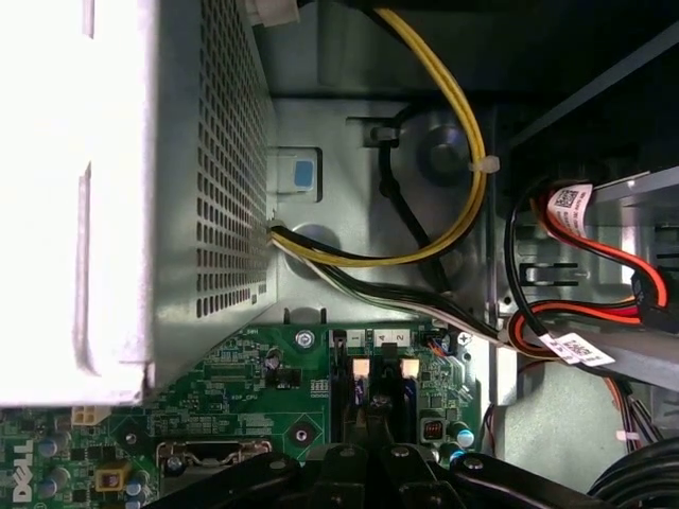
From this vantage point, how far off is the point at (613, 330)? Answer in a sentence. In camera coordinates, the point at (613, 330) has a depth of 5.2 inches.
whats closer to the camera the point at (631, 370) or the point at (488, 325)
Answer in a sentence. Out of the point at (631, 370) and the point at (488, 325), closest to the camera is the point at (631, 370).
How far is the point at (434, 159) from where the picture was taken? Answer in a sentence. Measured from the camera, the point at (434, 159) is 8.1 inches away.
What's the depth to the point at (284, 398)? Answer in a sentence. From where the picture was taken, the point at (284, 398) is about 7.5 inches away.
